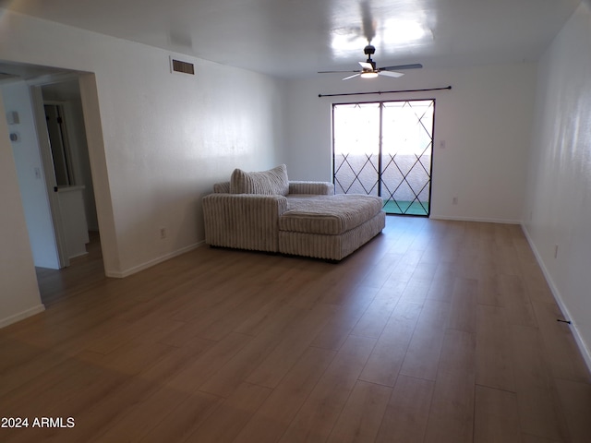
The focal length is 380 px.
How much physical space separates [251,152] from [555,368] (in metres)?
4.69

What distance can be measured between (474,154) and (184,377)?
5273mm

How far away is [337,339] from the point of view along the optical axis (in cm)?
252

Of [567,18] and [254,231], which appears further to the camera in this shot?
[254,231]

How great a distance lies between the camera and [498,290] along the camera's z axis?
3254 millimetres

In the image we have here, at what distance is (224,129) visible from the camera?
520 centimetres

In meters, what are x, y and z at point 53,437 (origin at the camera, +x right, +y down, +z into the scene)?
(-1.09, 0.98, 1.72)

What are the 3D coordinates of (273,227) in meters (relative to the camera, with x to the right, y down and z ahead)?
(-0.25, 0.07, 4.33)

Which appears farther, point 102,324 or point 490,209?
point 490,209

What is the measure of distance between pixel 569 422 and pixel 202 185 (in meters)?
4.19

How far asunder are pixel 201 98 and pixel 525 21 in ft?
11.4

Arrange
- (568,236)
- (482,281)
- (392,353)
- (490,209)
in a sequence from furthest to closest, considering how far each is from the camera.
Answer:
1. (490,209)
2. (482,281)
3. (568,236)
4. (392,353)

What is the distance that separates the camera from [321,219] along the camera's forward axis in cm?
402

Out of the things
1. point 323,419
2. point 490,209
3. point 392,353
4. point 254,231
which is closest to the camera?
point 323,419

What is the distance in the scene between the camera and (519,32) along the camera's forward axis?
3738mm

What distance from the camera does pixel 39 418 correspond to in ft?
6.07

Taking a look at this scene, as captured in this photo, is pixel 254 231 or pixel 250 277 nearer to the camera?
pixel 250 277

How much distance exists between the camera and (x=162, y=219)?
429cm

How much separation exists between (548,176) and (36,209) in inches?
209

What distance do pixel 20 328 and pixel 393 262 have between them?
3.30 m

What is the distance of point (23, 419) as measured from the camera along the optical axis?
185 centimetres

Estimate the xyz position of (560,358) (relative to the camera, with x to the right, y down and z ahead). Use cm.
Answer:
(155, 80, 223)

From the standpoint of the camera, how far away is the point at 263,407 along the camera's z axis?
188cm
